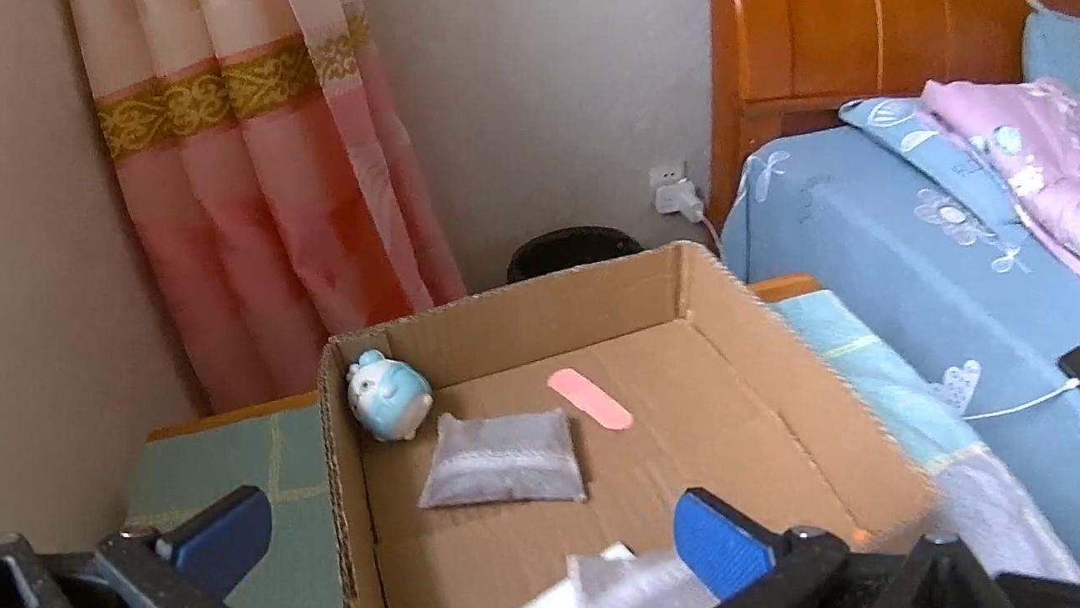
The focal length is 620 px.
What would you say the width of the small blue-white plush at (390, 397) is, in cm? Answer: about 5.2 cm
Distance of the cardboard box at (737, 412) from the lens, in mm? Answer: about 354 mm
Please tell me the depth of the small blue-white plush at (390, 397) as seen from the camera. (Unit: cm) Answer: about 35.2 cm
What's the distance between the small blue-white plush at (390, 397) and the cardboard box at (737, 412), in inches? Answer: about 8.2 in
